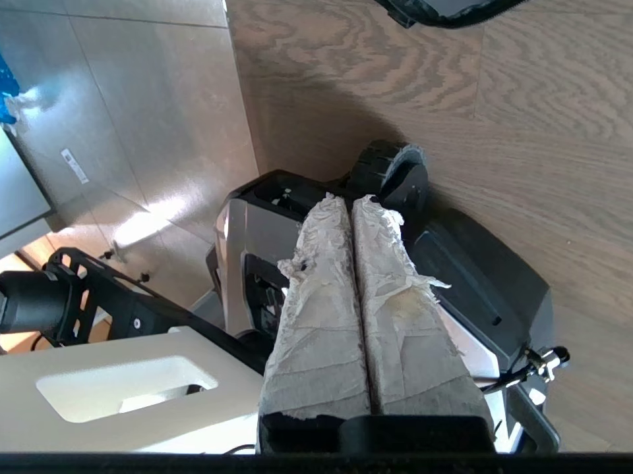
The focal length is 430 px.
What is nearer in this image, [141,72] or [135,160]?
[141,72]

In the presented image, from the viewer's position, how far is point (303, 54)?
0.658 meters

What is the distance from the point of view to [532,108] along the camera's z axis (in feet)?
1.625

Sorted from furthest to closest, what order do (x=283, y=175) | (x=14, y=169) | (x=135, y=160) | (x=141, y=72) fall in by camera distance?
(x=14, y=169)
(x=135, y=160)
(x=141, y=72)
(x=283, y=175)

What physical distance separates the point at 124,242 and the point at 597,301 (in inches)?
68.13

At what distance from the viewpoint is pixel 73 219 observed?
2154mm

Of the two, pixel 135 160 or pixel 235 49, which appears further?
pixel 135 160

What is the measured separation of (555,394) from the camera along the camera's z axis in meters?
0.719

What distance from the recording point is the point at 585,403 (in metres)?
0.693

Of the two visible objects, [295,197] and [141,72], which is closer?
[295,197]

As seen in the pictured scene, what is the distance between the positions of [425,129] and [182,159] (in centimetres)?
69.0

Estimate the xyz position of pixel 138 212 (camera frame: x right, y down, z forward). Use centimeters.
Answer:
(-62.7, -8.7, 149.7)

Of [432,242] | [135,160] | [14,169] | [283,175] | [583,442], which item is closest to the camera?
[432,242]

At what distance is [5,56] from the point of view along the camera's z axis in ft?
4.925

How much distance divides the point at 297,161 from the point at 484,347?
497mm

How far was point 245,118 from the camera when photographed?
831 mm

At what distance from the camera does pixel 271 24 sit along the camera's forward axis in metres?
0.664

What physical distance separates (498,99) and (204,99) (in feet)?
1.946

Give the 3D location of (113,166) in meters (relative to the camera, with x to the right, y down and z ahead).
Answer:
(-0.676, -0.236, 1.408)

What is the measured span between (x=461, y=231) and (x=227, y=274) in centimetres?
34.6

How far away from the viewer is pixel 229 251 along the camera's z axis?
618 mm

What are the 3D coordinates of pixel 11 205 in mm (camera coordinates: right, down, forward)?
(-1488, -153, 2054)

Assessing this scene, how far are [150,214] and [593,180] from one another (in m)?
1.292
